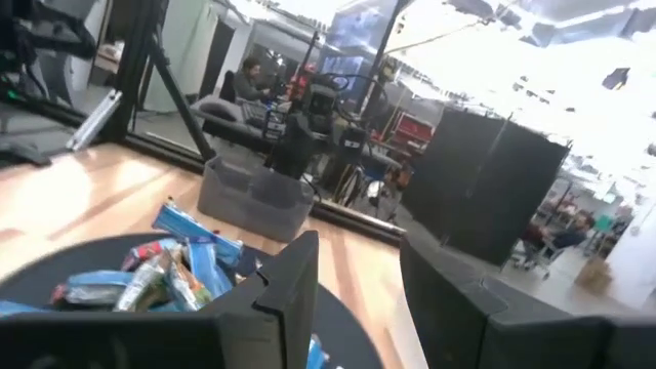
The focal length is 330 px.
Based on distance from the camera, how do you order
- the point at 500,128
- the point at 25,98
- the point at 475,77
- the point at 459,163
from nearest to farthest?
the point at 25,98
the point at 500,128
the point at 459,163
the point at 475,77

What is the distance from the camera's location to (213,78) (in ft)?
14.788

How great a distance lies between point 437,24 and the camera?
442.3cm

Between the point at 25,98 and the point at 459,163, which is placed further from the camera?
the point at 459,163

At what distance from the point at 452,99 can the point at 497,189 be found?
1.446 metres

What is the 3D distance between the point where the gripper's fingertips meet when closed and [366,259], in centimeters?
58.2

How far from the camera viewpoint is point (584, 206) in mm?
4607

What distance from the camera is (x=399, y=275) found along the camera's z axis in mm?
661

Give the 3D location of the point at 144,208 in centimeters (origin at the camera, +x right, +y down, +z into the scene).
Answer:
(-28.4, 3.2, 50.9)

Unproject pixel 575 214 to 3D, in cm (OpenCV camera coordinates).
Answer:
(347.9, 38.2, 464.0)

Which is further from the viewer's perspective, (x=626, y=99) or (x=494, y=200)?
(x=626, y=99)

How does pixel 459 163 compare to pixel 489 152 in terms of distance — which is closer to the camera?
pixel 489 152

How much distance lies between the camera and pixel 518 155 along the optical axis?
379.6cm

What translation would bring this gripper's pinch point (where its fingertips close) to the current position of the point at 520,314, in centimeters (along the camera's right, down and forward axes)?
(2.3, 0.3, -5.2)

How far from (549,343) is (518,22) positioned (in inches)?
210.50

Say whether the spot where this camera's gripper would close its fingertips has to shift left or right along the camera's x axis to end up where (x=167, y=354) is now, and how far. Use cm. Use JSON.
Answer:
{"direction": "left", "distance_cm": 2.8}

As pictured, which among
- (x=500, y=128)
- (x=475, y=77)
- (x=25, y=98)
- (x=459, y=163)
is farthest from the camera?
(x=475, y=77)

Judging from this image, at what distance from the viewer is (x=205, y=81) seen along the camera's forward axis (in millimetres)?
4542

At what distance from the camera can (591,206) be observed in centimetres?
459.6

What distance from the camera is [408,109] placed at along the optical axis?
4676 mm

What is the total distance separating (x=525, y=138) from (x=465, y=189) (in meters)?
0.852

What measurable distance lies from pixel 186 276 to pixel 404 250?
26.4 cm

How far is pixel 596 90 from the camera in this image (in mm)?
4344

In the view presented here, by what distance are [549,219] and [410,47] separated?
312.3 cm

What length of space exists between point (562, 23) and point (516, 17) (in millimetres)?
558

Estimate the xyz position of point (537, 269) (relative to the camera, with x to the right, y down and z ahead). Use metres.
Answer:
(3.027, 1.179, 4.775)

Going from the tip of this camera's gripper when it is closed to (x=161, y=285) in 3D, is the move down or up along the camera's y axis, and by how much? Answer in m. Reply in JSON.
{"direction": "down", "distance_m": 0.067}
